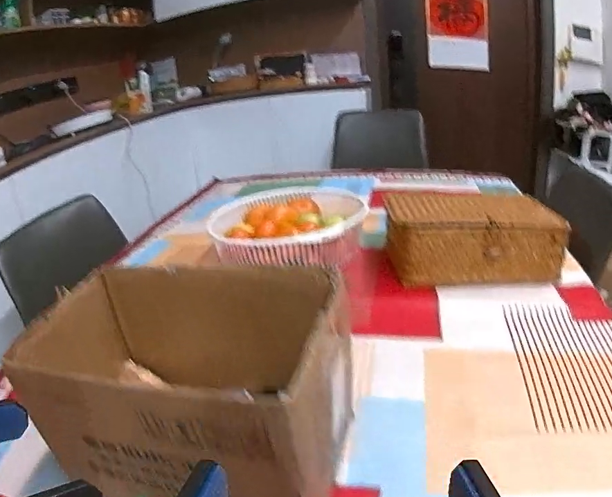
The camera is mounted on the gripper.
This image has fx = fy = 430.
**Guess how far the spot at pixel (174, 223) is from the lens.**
Approximately 0.959 m.

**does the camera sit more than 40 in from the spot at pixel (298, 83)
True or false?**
True.

